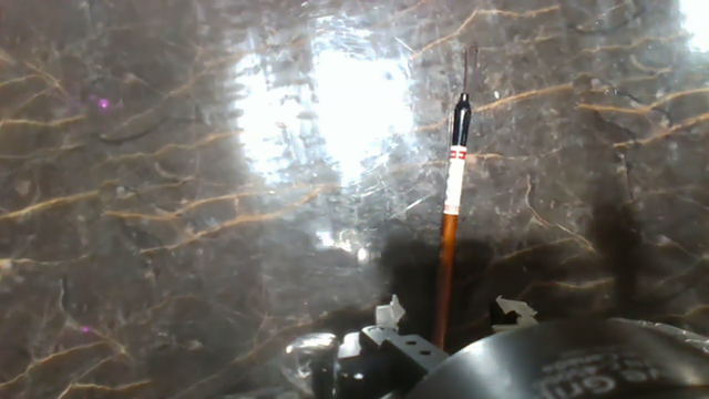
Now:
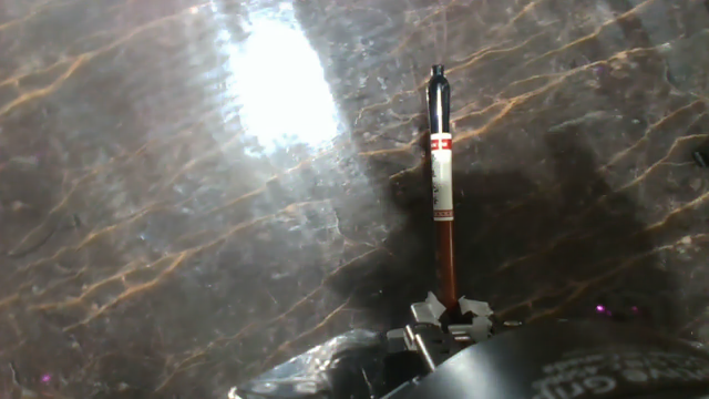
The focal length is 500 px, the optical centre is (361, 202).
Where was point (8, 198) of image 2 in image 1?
[120, 67]
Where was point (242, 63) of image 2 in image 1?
out of view
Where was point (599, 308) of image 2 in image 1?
out of view
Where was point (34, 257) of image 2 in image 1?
[132, 149]
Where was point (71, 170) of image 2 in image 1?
[207, 48]
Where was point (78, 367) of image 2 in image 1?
[144, 305]
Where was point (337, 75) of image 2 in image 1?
out of view
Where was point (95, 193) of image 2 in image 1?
[230, 84]
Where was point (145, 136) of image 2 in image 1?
[310, 25]
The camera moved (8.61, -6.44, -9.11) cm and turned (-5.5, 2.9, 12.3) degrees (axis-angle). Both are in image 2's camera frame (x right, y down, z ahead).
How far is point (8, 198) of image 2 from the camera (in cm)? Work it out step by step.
Match in image 1: (120, 67)
Lens distortion: small
With the camera's turn undone = (120, 67) rotated by (5.5, -2.9, -12.3) degrees = (51, 71)
Parallax in y = 71 - 198 = -127 px
Pixels from centre = 71 - 202 = -131 px
Depth = (focal length × move down - pixels from centre × move ahead) / parallax = (500 × (-6.44) - (-131) × (-9.11)) / (-127) = (-3220 - 1193.41) / (-127) = -4413.41 / (-127) = 34.8 cm
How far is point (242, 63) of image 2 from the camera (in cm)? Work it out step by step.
Match in image 1: out of view, so can't triangulate
Depth by eye ≈ 34.3 cm
